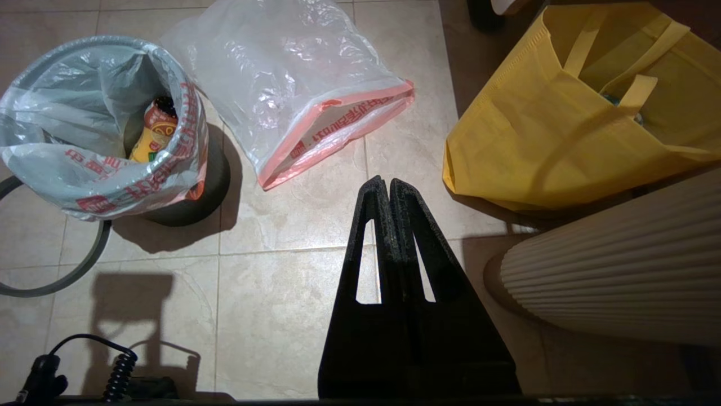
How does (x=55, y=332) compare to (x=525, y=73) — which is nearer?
(x=525, y=73)

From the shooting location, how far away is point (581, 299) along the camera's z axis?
45.5 cm

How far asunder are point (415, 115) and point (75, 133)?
61.8 cm

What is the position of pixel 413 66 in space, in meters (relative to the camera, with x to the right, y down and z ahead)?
(0.124, -0.312, 0.831)

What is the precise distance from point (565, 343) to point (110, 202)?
2.625 feet

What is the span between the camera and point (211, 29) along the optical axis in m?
0.766

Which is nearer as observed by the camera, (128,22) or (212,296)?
(212,296)

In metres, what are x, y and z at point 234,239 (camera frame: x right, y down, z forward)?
(-0.247, 0.073, 0.720)

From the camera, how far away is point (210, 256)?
27.93 inches

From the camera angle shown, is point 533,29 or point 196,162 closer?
point 533,29

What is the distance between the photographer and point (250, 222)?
0.730 m

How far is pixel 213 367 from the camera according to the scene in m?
0.651

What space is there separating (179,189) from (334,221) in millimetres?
304

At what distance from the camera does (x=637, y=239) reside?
33.8cm

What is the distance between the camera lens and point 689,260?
286 mm

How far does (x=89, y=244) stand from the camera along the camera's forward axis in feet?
2.321

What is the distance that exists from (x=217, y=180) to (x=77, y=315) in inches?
14.13

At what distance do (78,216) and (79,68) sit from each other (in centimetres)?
22.4

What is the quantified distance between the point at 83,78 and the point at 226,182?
0.283 meters

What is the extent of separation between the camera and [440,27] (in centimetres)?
86.5

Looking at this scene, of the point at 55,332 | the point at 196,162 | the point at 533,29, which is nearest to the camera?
the point at 533,29

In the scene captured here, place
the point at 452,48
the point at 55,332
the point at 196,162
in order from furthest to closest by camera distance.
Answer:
the point at 452,48 → the point at 55,332 → the point at 196,162

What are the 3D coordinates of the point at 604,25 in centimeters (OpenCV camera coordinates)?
(34.5, -24.8, 50.2)
